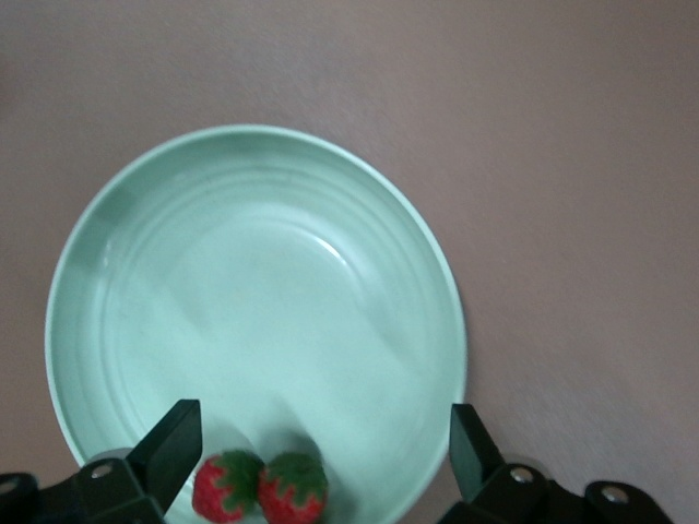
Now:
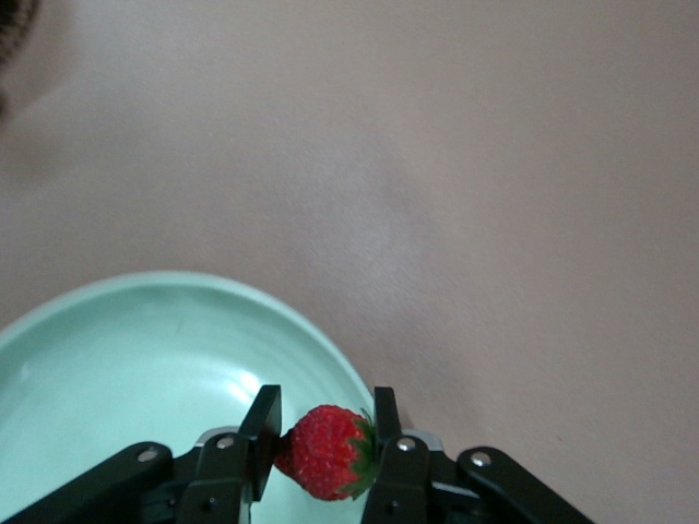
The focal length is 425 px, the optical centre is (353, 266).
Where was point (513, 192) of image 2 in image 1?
[498, 28]
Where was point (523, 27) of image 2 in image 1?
out of view
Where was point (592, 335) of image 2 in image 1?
[585, 159]
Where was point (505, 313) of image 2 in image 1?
[503, 154]
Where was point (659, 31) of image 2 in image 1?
out of view
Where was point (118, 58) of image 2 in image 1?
out of view
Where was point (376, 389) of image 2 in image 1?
on the gripper
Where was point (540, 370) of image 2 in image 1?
[541, 200]
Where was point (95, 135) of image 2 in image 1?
[36, 49]
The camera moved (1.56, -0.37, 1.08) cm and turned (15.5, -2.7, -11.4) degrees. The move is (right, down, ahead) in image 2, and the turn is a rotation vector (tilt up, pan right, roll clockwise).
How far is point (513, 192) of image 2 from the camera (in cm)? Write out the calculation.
Match in image 1: (498, 28)
Lens distortion: small
Without the rotation = (498, 28) rotated by (-15.5, 2.7, 11.4) degrees = (536, 190)
Parallax in x = 536 - 513 = 23 px
Pixels from centre = 536 - 353 = 183 px
Depth = (focal length · move right - pixels from centre · move ahead) / parallax = (425 · 1.56 - 183 · 1.08) / 23 = (663 - 197.64) / 23 = 465.36 / 23 = 20.2 cm
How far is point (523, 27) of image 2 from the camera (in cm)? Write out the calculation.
Match in image 1: out of view, so can't triangulate
Depth by eye ≈ 22.7 cm
